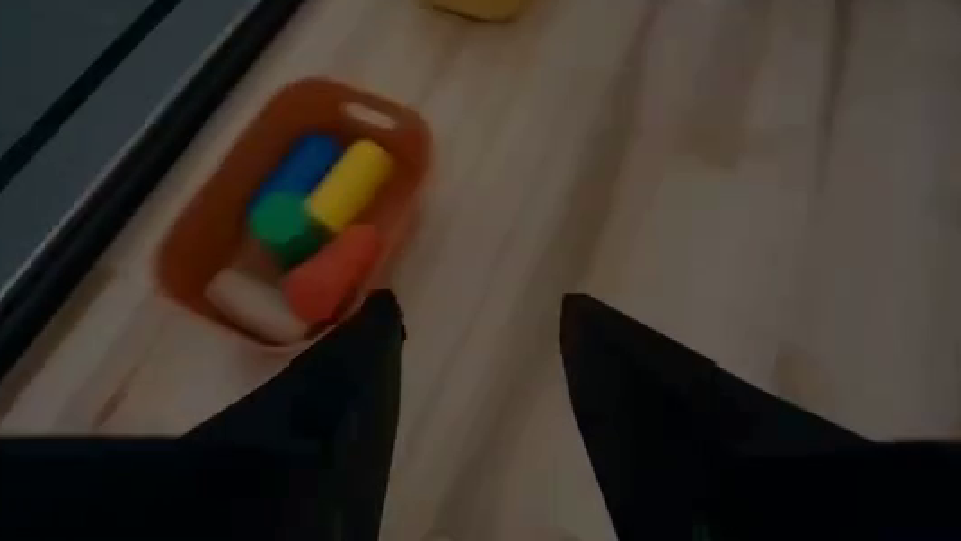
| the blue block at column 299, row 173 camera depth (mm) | 344 |
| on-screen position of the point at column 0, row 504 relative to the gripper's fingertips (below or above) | below |
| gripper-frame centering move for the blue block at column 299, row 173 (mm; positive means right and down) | -92, 34 |
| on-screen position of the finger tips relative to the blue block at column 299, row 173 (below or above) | below |
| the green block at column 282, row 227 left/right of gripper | left |
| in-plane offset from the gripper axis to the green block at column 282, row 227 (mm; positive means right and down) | -88, 46 |
